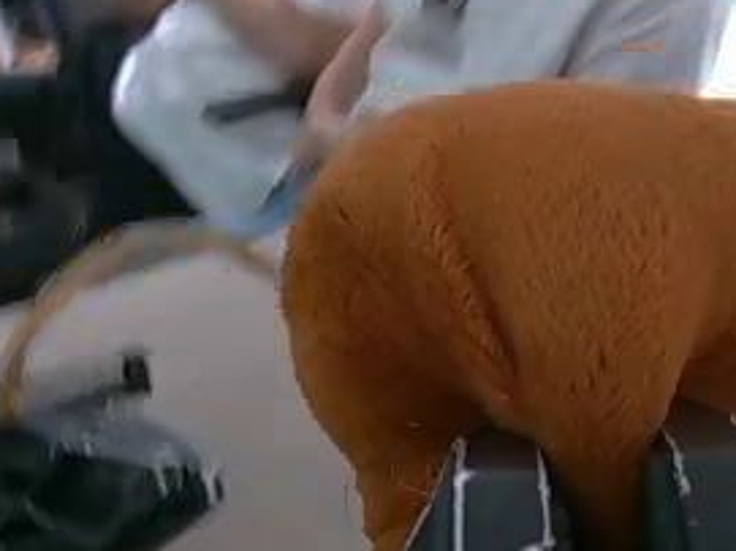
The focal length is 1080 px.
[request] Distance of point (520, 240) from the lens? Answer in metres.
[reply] In camera coordinates, point (520, 240) has a depth of 0.09 metres.
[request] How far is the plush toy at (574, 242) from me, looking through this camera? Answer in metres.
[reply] The depth of the plush toy at (574, 242) is 0.09 metres.
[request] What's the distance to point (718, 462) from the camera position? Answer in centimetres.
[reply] Relative to the camera, point (718, 462) sits at a depth of 8 centimetres.
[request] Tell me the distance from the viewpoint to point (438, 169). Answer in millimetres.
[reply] In this image, the depth of point (438, 169) is roughly 95 millimetres.
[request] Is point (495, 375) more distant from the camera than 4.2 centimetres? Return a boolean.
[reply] true
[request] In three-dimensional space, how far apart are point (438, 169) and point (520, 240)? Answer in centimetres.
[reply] The distance of point (438, 169) from point (520, 240) is about 1 centimetre.
